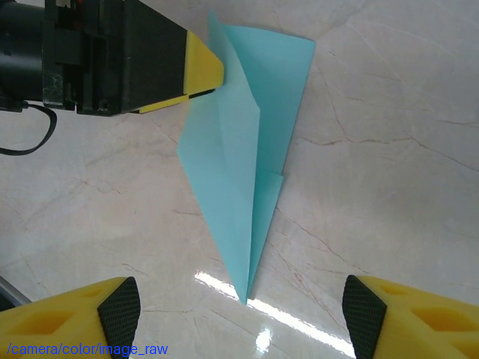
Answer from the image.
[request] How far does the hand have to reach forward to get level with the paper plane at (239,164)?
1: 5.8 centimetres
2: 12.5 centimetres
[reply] 2
